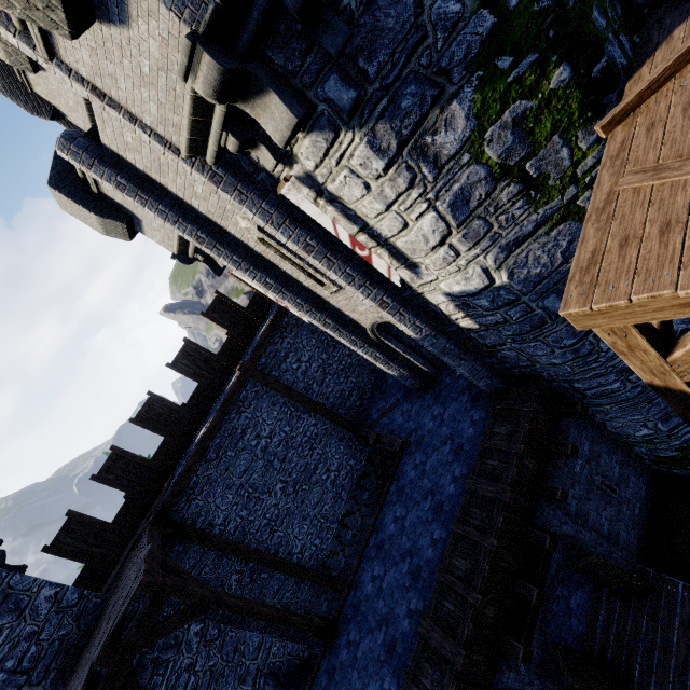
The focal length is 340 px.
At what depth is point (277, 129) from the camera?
4.53m

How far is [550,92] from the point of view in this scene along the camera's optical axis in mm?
4621

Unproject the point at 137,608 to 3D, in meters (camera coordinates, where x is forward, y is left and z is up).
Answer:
(8.83, 5.31, -6.75)

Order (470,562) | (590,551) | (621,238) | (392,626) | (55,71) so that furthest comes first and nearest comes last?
(590,551), (392,626), (470,562), (55,71), (621,238)

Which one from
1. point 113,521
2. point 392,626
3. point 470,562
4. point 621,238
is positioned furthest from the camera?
point 113,521

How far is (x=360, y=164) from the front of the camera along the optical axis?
16.8 ft

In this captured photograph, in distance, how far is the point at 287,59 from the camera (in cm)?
437

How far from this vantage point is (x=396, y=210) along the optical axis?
554 centimetres

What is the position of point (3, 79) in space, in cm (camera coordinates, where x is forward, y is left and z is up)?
(1330, 1315, 1024)

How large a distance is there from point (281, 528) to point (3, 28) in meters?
13.2

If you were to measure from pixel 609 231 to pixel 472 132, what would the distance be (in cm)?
242

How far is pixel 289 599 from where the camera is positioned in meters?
11.8

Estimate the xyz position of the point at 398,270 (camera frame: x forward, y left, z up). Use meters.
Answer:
(6.88, -1.06, 1.49)

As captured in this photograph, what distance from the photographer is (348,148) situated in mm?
4977

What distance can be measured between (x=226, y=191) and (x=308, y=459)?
952 centimetres

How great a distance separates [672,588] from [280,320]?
1271cm

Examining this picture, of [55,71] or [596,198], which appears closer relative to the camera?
[596,198]

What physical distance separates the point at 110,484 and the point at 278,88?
11656 millimetres

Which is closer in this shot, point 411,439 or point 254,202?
point 254,202

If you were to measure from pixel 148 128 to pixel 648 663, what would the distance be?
580 inches

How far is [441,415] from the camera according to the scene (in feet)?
32.9

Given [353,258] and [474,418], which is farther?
[474,418]

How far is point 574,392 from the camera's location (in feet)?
26.8
